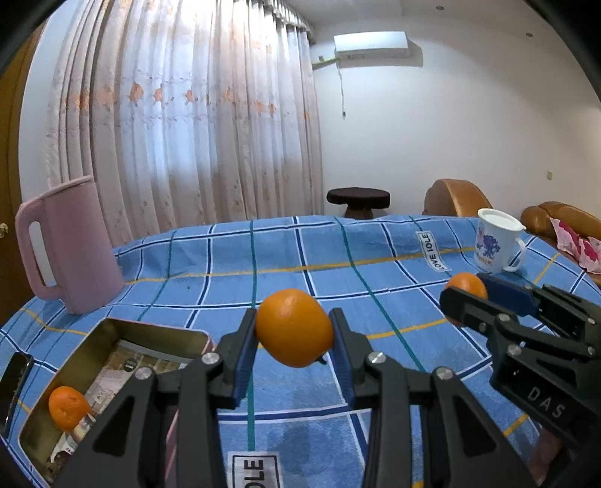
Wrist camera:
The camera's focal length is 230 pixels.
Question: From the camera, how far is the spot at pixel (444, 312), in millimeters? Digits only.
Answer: 117

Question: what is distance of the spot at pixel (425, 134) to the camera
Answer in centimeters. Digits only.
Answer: 186.9

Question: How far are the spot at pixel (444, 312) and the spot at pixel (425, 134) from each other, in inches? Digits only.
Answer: 99.9

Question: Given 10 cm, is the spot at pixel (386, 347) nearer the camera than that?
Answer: Nope.

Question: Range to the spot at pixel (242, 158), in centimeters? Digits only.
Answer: 140.5

